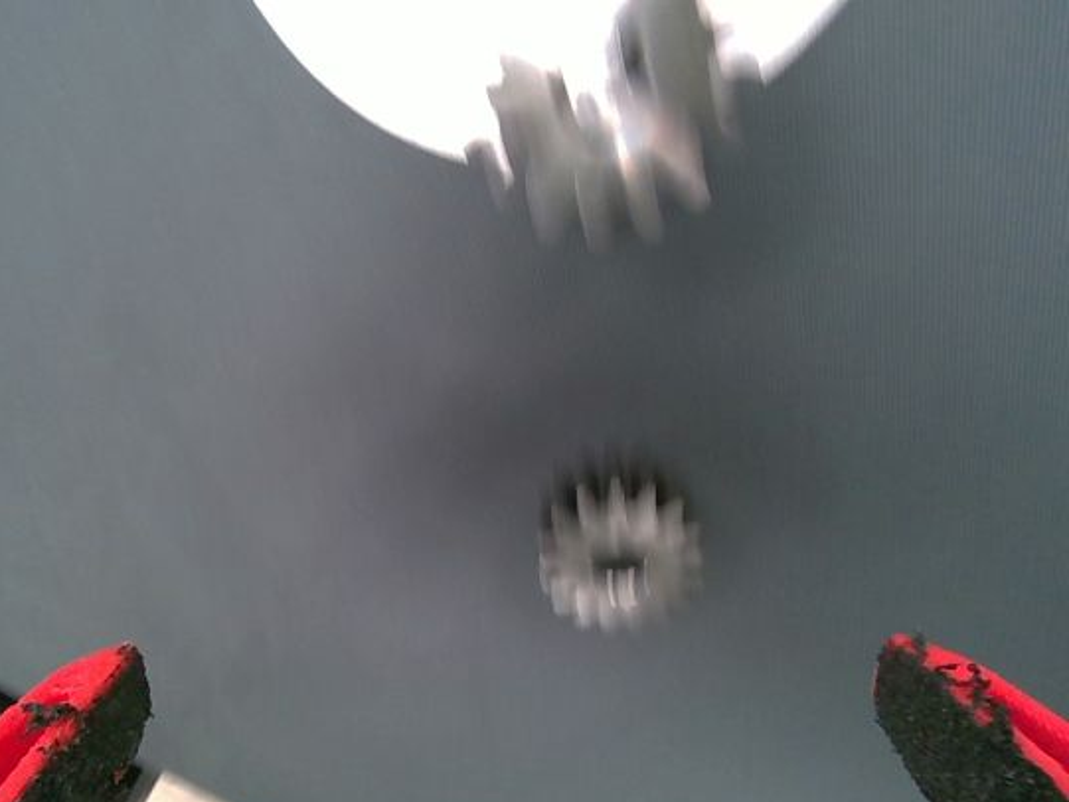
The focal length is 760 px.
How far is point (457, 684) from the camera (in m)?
0.260
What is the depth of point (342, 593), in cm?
24.5
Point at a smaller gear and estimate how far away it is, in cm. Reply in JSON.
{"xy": [619, 561], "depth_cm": 20.2}
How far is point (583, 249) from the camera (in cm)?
17.8
